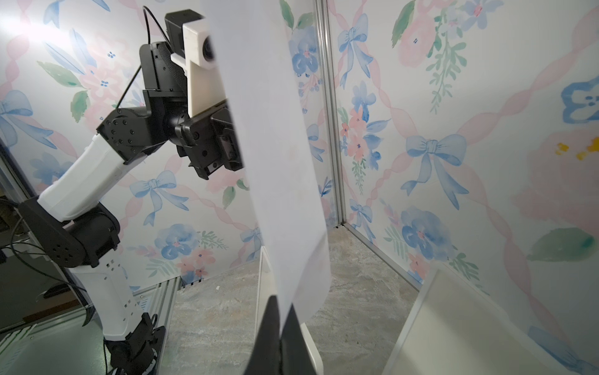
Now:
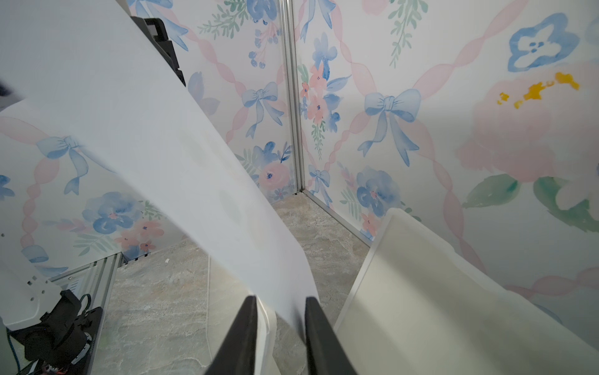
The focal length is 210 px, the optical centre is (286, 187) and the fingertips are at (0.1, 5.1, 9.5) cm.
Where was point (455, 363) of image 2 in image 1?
out of view
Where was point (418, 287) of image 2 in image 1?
[471, 350]
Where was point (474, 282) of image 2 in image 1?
[533, 356]
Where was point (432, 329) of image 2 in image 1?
out of view
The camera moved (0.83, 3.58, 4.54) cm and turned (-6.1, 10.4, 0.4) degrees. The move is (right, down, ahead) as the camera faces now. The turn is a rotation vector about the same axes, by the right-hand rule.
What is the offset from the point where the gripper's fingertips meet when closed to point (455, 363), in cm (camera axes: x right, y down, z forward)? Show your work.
In image 1: out of view, so can't triangulate
Depth by eye ≈ 22.4 cm
Right of the camera ≈ 18.2 cm
Down from the camera ≈ 17.5 cm
From the fingertips = (right, down, depth) − fingertips = (18.2, 17.5, 22.4) − (0.1, 5.1, 9.5) = (18.1, 12.4, 12.9) cm
Is that point where the fingertips would close? no
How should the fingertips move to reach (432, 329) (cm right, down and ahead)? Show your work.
In image 1: out of view, so can't triangulate
Depth by eye ≈ 25.0 cm
Right of the camera ≈ 17.5 cm
Down from the camera ≈ 15.8 cm
From the fingertips = (right, down, depth) − fingertips = (17.5, 15.8, 25.0) − (0.1, 5.1, 9.5) = (17.4, 10.7, 15.5) cm
Is that point where the fingertips would close? no
